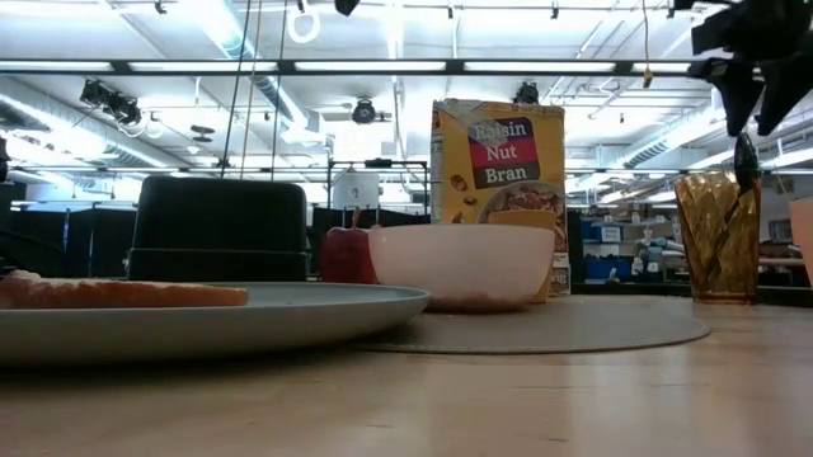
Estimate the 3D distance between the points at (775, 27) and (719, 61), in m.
0.070
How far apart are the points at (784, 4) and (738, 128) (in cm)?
13.1
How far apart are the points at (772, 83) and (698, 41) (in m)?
0.086
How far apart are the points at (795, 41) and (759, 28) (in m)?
0.044
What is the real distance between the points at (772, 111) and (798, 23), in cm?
8.9
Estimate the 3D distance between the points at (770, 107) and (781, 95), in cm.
1.4
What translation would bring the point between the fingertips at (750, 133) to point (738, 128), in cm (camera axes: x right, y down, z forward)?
0.1, -1.0, 1.7
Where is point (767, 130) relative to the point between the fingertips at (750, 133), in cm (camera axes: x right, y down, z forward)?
0.0, 0.1, -2.4
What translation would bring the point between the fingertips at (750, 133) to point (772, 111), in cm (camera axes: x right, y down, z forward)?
-0.3, -1.7, -3.3
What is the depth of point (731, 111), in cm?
49.2
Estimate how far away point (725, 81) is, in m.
0.490
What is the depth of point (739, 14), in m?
0.414
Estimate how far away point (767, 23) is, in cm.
42.8
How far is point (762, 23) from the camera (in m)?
0.413
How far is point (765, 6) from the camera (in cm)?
41.1
